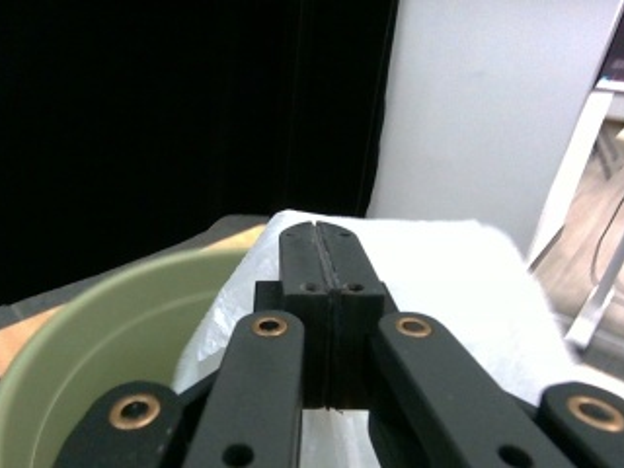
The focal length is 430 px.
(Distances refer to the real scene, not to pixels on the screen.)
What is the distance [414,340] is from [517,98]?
1773 mm

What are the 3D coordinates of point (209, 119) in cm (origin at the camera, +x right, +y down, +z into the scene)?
(-36.6, -40.6, 148.2)

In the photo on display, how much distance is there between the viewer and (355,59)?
149.6 centimetres

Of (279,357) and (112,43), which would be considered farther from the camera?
(112,43)

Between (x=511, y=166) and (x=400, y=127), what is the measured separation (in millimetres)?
476

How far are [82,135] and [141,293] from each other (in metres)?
1.122

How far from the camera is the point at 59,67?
3.425 ft

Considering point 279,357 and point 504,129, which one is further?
point 504,129

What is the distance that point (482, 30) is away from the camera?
62.35 inches

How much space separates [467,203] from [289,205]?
0.749m

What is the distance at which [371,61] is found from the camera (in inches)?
58.74

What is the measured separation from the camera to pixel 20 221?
112.6cm

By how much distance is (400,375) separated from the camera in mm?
62

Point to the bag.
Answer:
(453, 283)

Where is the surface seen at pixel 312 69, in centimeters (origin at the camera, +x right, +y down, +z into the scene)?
(0.1, -59.3, 152.7)

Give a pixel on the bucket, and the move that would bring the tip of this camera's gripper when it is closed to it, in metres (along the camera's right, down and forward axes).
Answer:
(88, 332), offset (-0.119, 0.046, 0.104)

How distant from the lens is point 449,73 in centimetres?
169.7

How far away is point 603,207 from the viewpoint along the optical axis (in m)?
2.842

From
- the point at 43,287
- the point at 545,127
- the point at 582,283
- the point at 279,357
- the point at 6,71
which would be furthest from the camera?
the point at 582,283
